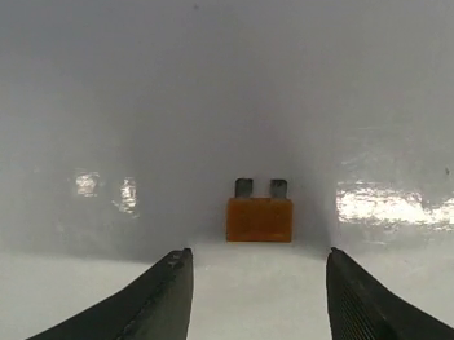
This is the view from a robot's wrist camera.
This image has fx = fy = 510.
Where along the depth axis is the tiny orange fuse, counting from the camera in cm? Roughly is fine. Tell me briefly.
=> Maybe 14 cm.
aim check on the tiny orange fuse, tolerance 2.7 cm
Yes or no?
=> Yes.
